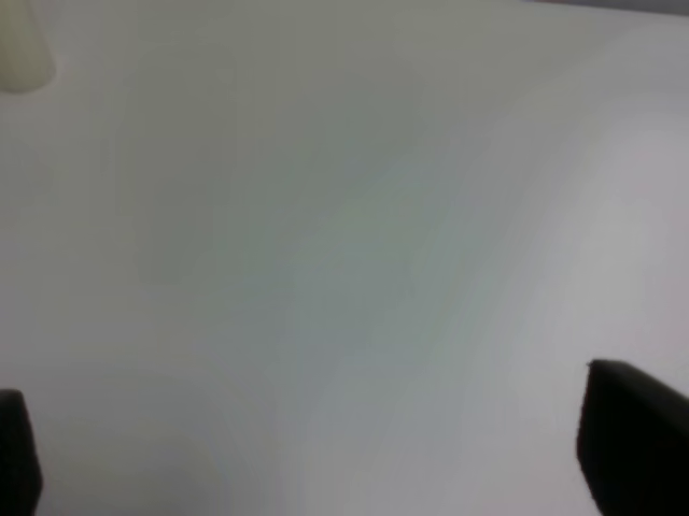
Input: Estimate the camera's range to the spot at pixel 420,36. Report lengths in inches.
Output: 23.3 in
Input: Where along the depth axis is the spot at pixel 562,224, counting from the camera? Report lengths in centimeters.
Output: 47.6 cm
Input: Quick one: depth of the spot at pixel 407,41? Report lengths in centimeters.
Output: 58.8 cm
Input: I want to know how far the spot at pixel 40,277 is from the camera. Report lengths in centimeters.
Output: 42.8 cm
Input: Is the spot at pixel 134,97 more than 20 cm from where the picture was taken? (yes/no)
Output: yes
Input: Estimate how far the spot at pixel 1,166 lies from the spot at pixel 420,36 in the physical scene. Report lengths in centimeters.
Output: 35.9 cm
